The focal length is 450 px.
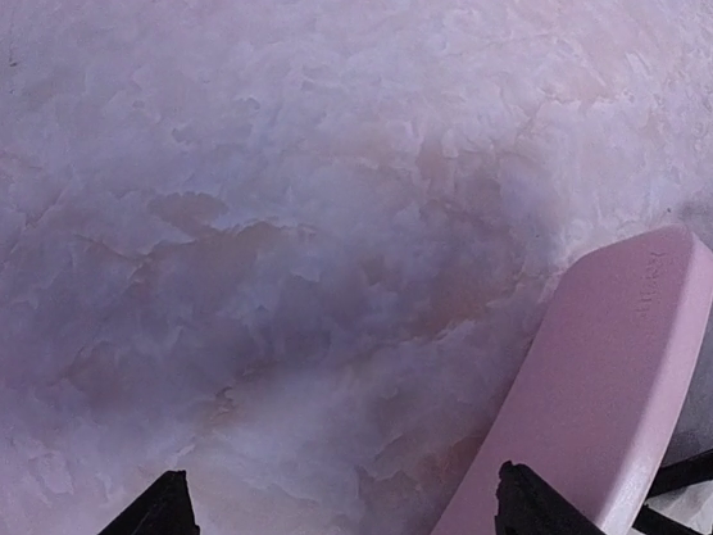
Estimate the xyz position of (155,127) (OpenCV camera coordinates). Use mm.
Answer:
(-78, -55, 160)

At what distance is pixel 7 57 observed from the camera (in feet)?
0.493

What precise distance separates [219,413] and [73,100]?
14.0 cm

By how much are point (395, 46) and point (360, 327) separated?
0.124 meters

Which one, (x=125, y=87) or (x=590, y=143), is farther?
(x=590, y=143)

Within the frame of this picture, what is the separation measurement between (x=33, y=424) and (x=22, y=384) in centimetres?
1.6

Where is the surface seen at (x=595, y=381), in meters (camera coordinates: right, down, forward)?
(0.067, 0.032, 0.113)

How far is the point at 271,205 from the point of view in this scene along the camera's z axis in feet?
0.539

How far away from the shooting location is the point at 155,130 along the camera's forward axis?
16.0 cm

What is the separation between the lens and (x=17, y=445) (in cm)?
13.0

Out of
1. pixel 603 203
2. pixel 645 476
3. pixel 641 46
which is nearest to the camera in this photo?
pixel 645 476

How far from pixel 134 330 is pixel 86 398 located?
0.105 ft

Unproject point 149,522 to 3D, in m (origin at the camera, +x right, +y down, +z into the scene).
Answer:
(-0.039, 0.048, 0.070)

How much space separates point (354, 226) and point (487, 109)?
85 mm

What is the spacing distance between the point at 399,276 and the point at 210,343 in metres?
0.073

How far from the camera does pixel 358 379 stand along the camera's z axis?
16.1 centimetres

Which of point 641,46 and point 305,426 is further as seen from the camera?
point 641,46

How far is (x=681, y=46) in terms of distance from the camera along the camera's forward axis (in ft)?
0.791

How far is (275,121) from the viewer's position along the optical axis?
0.557ft

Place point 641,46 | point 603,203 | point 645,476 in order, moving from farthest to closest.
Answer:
point 641,46 → point 603,203 → point 645,476

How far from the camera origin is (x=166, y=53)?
0.165 meters

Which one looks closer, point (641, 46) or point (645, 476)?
point (645, 476)

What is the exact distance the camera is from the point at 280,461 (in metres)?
0.150
